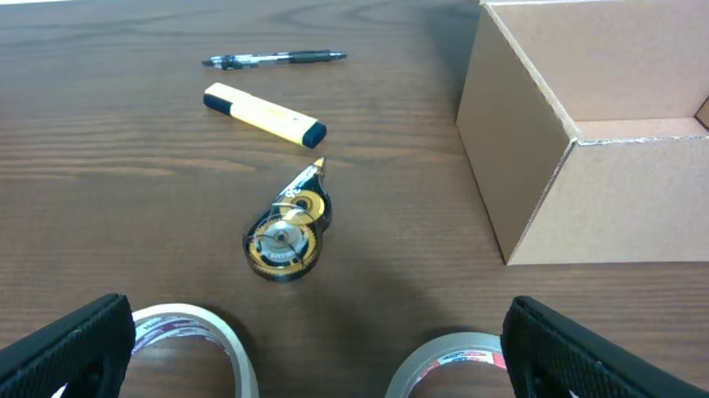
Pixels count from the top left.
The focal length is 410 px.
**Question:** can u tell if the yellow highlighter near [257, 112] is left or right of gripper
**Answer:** Left

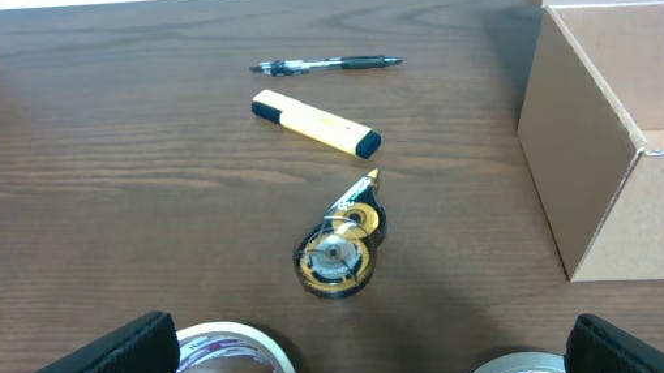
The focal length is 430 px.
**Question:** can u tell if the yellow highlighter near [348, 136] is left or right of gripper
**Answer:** Left

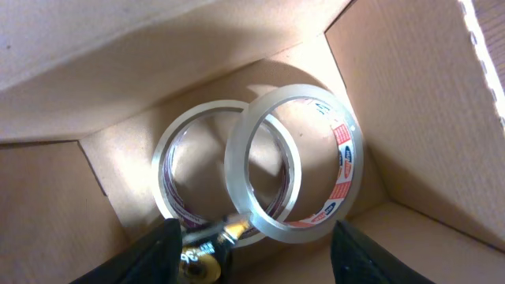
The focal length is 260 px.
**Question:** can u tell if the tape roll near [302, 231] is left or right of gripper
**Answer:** Right

